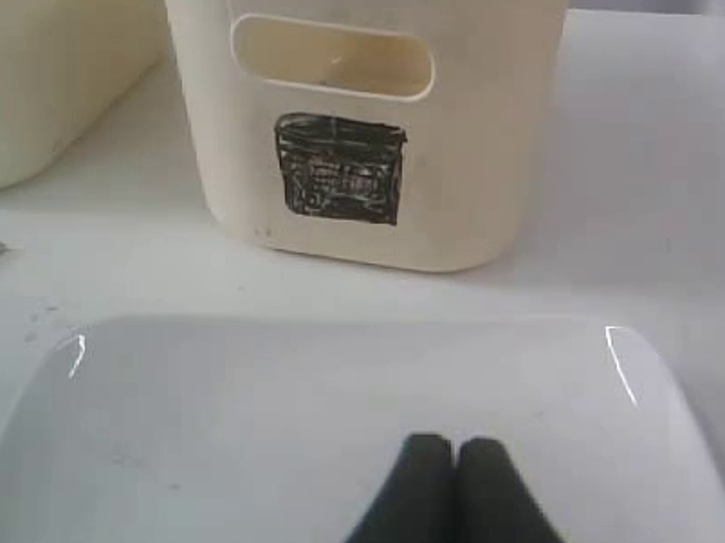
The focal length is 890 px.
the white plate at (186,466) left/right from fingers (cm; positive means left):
9.5
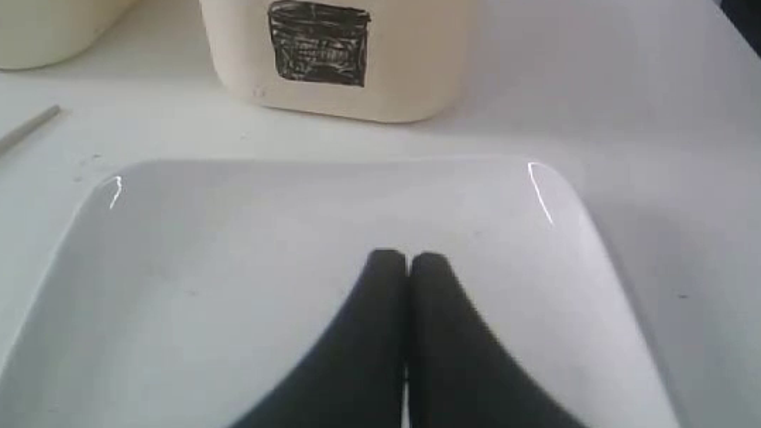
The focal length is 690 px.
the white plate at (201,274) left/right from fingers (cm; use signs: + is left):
9.4
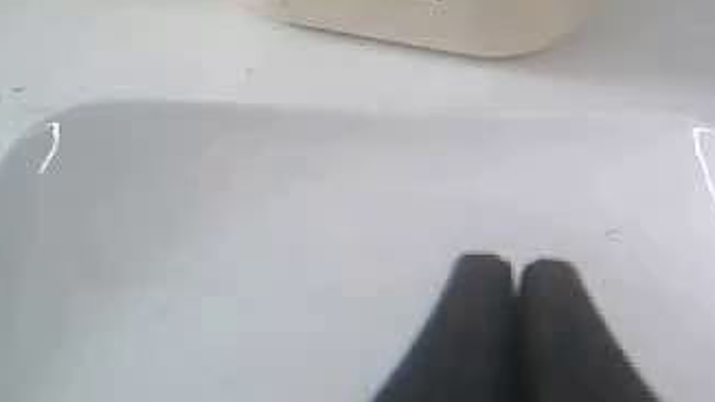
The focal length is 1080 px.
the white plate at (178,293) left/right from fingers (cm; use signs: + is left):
9.8
